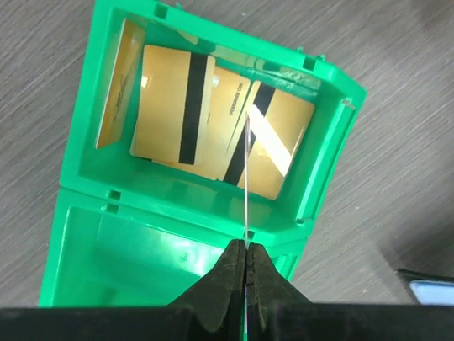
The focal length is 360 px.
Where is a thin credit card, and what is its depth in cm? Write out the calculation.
Position in the image: (229, 87)
Endpoints: (193, 172), (237, 74)
Size in the image = √((237 − 193)² + (172 − 74)²) = 107 px
Real size ≈ 8.6 cm
Distance = focal length × real size ÷ size in the image = 360 × 8.6 ÷ 107 = 28.9 cm
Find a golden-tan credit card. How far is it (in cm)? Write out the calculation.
Position in the image: (177, 71)
Endpoints: (165, 162), (180, 51)
Size in the image = √((180 − 165)² + (162 − 51)²) = 112 px
Real size ≈ 8.6 cm
Distance = focal length × real size ÷ size in the image = 360 × 8.6 ÷ 112 = 27.6 cm
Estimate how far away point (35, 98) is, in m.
0.28
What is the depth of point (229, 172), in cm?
30.4
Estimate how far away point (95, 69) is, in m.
0.21
